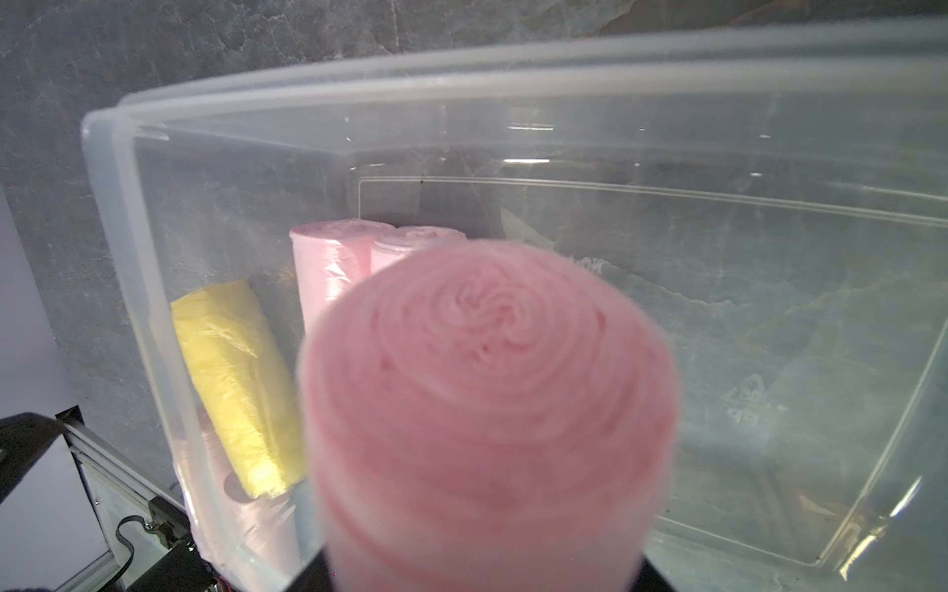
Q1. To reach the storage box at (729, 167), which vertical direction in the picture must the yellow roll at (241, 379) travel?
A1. Up.

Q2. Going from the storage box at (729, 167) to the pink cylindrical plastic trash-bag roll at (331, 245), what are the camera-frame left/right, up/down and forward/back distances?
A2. Left 15.8 centimeters, then down 2.5 centimeters, then forward 2.0 centimeters.

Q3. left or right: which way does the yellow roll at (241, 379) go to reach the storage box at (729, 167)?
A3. Right.

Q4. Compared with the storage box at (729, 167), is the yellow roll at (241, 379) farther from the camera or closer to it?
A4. Farther.

